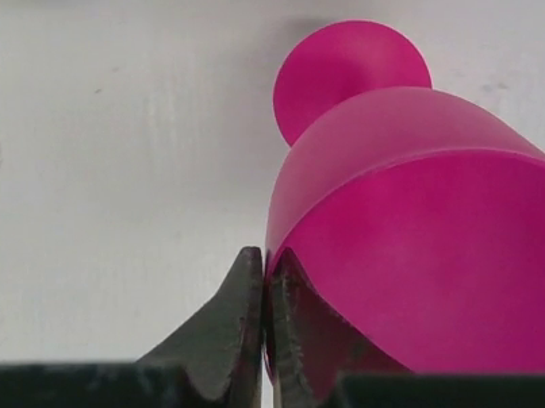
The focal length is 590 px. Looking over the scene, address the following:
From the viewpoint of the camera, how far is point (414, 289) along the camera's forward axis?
0.568ft

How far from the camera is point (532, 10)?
350 millimetres

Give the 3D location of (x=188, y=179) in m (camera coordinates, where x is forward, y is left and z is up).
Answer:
(0.369, 0.053, 0.016)

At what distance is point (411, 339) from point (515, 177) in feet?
0.177

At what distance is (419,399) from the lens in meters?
0.032

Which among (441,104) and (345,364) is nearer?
(345,364)

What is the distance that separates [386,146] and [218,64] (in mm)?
245

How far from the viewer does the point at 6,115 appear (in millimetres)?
357

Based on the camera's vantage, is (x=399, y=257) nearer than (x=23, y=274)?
Yes

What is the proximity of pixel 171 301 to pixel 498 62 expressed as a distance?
0.258 m

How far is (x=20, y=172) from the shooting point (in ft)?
1.198

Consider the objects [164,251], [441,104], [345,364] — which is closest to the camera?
[345,364]

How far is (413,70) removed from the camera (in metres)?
0.279

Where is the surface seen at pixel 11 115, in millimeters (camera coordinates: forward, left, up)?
(357, 161, 55)

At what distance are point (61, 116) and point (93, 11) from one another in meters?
0.067

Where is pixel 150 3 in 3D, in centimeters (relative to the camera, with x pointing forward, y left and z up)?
(34.4, 7.3, 12.0)

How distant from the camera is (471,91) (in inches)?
14.20

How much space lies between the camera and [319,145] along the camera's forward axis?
14.6 centimetres

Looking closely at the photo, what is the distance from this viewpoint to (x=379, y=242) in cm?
17.7

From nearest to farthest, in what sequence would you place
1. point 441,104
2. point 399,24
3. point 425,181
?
point 441,104 < point 425,181 < point 399,24

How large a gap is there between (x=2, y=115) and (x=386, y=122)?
293 mm

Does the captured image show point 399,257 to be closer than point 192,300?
Yes

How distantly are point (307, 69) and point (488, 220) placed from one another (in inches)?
5.56
